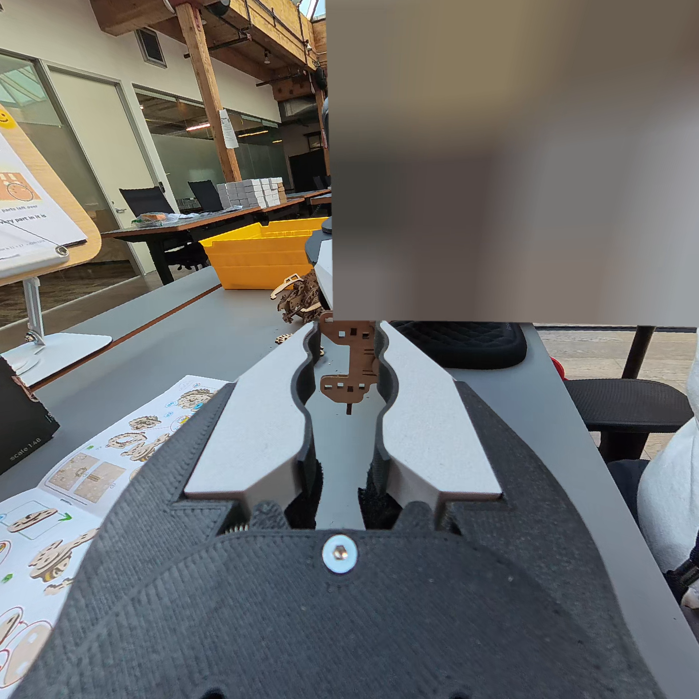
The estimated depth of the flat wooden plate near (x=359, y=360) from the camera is 157 millimeters.
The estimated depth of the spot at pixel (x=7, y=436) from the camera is 247 millimeters.
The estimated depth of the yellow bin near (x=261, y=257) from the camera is 547 millimeters.
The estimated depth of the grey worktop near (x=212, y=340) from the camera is 424 millimeters.
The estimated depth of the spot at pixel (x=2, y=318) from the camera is 3140 millimeters.
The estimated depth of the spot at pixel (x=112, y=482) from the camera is 218 millimeters.
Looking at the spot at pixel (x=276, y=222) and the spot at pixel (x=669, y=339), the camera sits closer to the spot at pixel (x=276, y=222).
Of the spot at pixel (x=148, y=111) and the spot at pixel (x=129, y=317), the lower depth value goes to the spot at pixel (x=129, y=317).
